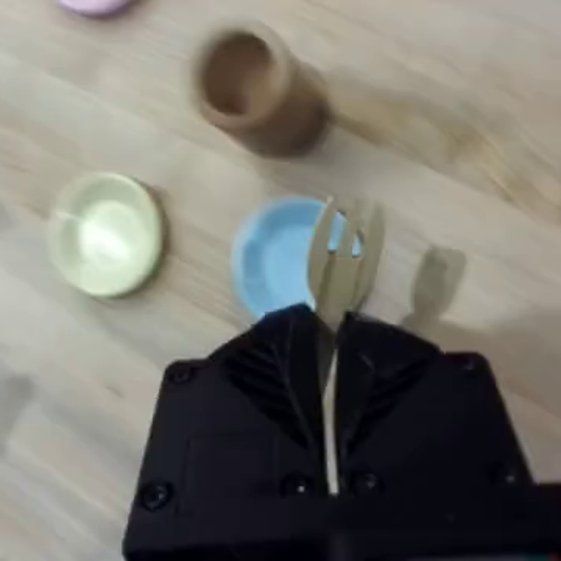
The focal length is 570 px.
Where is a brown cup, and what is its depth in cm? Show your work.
Location: (261, 98)
Endpoints: (207, 45), (311, 145)
Size in the image = sqrt((311 - 207)^2 + (145 - 45)^2) = 144 px
True size: about 8.1 cm
Depth = focal length * true size / size in the image = 570 * 8.1 / 144 = 32.1 cm
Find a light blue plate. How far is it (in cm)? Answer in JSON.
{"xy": [275, 232], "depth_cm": 33.9}
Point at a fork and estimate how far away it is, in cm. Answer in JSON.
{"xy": [343, 265], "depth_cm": 19.7}
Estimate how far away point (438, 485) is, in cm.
11.7
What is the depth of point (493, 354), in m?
0.31
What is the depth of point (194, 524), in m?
0.11
